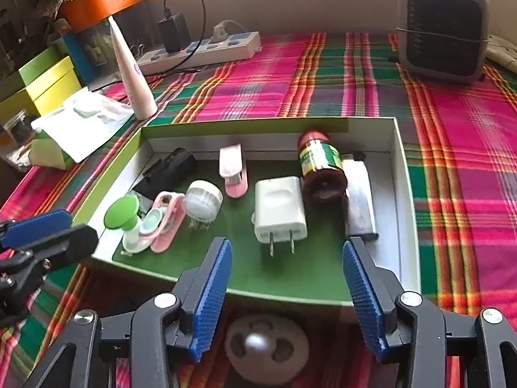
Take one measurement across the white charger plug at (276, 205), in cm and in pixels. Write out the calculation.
Real size ~ 4.4 cm
Opposite edges: (273, 178), (282, 242)
Size in the image = sqrt((282 - 273)**2 + (242 - 178)**2) = 65 px
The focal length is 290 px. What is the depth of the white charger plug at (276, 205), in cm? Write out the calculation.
Distance = focal length * real size / size in the image = 290 * 4.4 / 65 = 19.6 cm
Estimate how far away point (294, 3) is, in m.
0.497
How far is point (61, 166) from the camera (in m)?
0.294
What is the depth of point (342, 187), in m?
0.191
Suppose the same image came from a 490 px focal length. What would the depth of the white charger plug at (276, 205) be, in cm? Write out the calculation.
Distance = focal length * real size / size in the image = 490 * 4.4 / 65 = 33.2 cm
